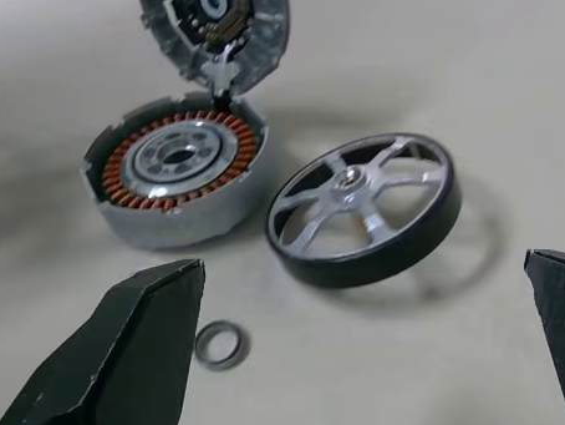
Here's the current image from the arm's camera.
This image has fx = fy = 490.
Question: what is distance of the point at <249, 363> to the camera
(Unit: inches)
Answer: About 7 inches.

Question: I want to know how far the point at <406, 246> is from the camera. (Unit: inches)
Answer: About 7 inches.

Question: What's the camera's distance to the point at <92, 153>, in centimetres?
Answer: About 25 centimetres.

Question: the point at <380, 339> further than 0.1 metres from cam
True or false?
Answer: True.

